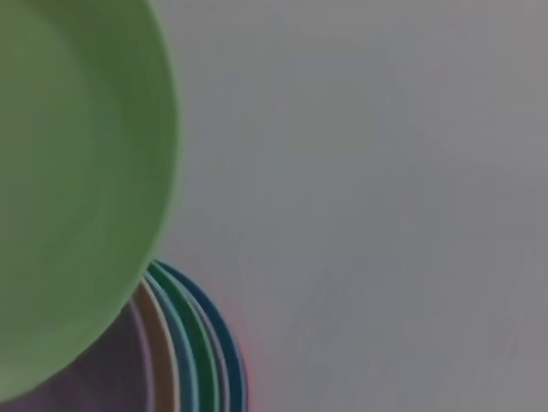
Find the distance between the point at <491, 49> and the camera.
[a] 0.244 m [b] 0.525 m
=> b
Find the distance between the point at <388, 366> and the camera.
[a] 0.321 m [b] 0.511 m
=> b
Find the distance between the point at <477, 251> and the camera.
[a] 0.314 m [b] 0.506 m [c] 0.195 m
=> b
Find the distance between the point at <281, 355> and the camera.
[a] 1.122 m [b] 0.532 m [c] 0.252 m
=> b
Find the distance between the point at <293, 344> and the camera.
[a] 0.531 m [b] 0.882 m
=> a
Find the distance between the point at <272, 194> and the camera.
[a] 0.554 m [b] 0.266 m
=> a
